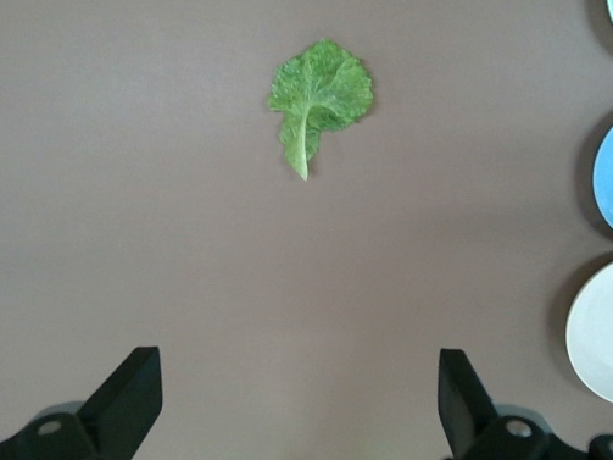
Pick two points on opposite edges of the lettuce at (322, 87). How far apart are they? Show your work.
Physical size ≈ 13.8 cm
Edge pixels: (279, 137), (351, 56)
Apparent size = √((351 − 279)² + (137 − 56)²) = 108 px
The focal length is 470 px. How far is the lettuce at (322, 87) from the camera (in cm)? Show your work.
Depth = focal length × physical size / apparent size = 470 × 13.8 / 108 = 60.1 cm
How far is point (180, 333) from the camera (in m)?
0.683
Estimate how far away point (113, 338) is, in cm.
69.0
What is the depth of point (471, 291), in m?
0.651
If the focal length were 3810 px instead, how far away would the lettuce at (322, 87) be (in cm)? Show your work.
Depth = focal length × physical size / apparent size = 3810 × 13.8 / 108 = 486.8 cm
